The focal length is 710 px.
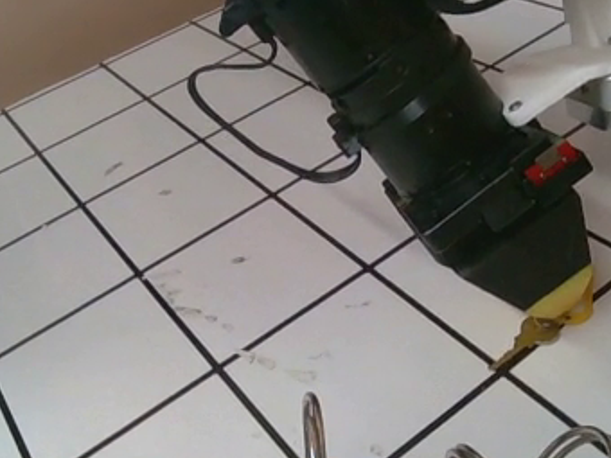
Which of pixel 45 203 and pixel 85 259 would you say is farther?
pixel 45 203

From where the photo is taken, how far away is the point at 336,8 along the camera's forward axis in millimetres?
245

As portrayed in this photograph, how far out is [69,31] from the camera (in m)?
0.71

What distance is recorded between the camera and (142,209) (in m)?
0.48

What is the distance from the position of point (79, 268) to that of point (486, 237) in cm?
26.5

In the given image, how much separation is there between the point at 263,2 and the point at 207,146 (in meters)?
0.29

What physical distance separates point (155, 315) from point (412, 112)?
0.678 feet

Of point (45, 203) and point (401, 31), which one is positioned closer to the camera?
point (401, 31)

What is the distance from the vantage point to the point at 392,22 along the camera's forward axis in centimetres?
25.2

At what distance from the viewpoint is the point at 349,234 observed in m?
0.42

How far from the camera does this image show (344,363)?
0.35 meters

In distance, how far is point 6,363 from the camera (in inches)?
15.60

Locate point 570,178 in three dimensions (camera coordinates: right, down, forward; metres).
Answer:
(0.100, -0.019, 0.267)

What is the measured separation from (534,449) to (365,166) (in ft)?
0.75

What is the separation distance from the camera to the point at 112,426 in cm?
34.9

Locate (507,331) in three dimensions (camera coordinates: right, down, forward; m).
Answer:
(0.099, 0.050, 0.346)

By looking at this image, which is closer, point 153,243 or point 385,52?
point 385,52

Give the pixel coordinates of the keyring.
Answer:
(311, 431)
